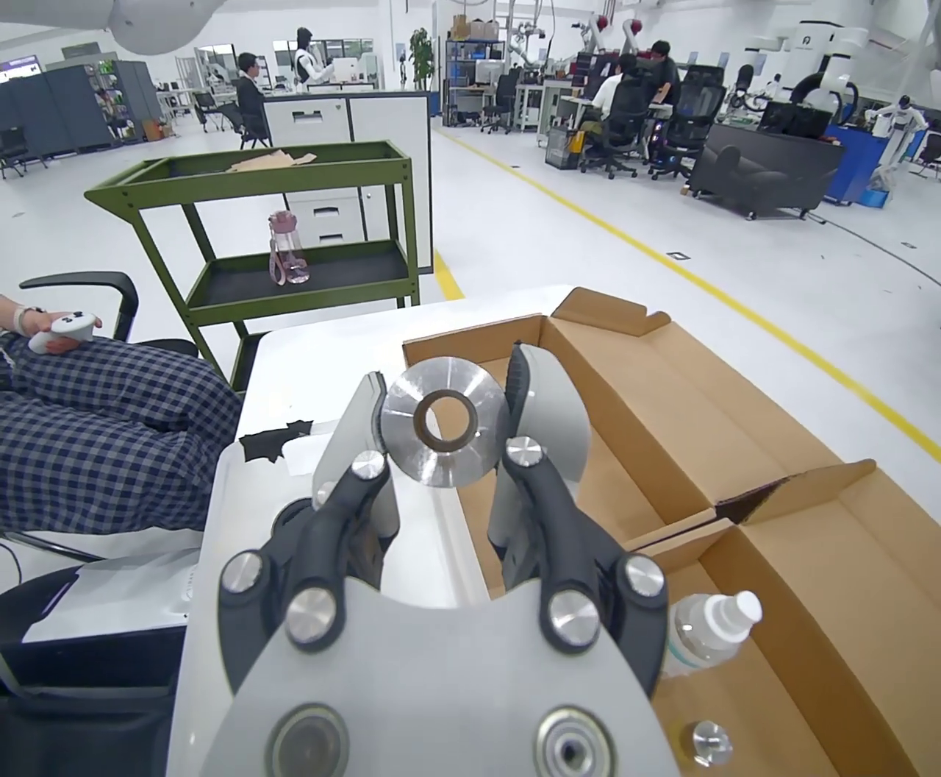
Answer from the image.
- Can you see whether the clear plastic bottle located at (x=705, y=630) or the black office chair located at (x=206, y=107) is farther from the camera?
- The black office chair
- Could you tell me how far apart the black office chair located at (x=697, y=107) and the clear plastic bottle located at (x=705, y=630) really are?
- About 506.9 cm
